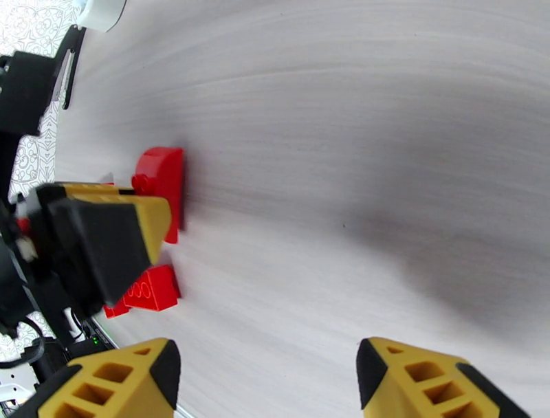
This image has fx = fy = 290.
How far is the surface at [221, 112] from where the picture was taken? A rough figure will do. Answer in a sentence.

The depth is 16 cm.

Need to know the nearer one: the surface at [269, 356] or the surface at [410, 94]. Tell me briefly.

Going with the surface at [410, 94].

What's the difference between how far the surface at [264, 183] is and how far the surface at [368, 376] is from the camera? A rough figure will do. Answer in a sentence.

The surface at [264, 183] is farther by 7 cm.

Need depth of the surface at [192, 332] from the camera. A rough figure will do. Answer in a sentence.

It's roughly 21 cm from the lens.

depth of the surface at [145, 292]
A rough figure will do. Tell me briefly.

Depth: 20 cm.

